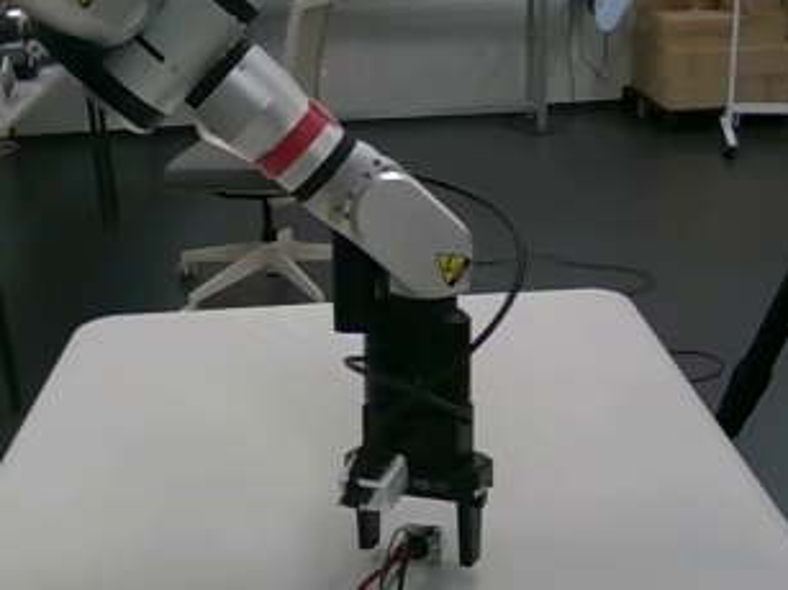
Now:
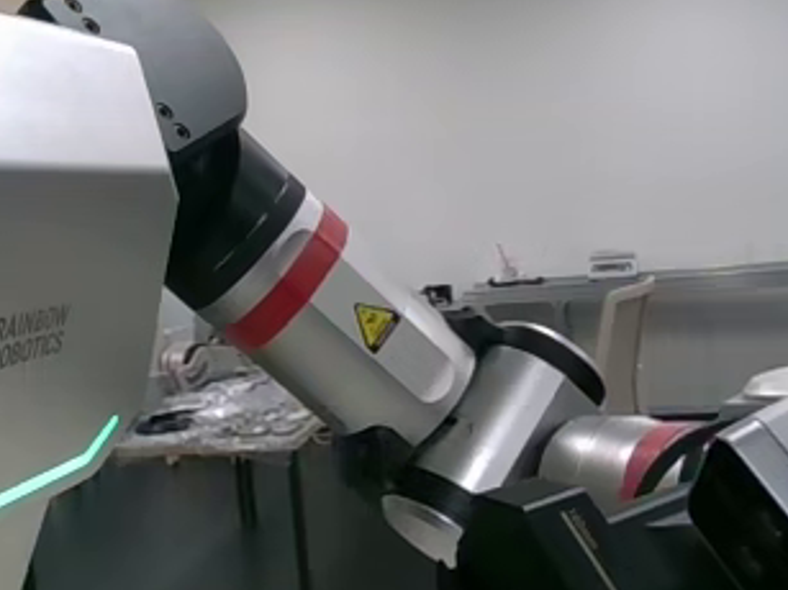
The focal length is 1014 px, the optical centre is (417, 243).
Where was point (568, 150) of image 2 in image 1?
out of view
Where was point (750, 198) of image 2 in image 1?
out of view
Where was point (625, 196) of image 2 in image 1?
out of view
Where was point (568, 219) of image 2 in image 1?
out of view
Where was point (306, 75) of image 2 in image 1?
out of view
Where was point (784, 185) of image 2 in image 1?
out of view
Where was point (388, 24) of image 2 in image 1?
out of view
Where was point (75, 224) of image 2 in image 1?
out of view
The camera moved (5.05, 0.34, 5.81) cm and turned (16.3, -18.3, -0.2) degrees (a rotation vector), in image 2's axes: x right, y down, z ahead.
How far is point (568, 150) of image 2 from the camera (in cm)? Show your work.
In image 1: out of view, so can't triangulate
Depth ≈ 515.0 cm
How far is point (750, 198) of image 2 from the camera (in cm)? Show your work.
In image 1: out of view, so can't triangulate
Depth ≈ 495.7 cm
